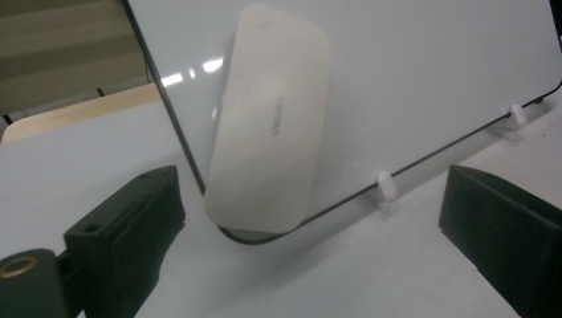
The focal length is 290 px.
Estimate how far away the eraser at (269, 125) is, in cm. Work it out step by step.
True size ≈ 7.2 cm
Edge pixels: (219, 116), (321, 135)
Size in pixels = √((321 − 219)² + (135 − 116)²) = 104 px
Distance = focal length × true size / size in pixels = 290 × 7.2 / 104 = 20.1 cm
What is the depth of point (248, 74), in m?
0.187
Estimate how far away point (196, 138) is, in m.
0.176
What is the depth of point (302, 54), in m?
0.201
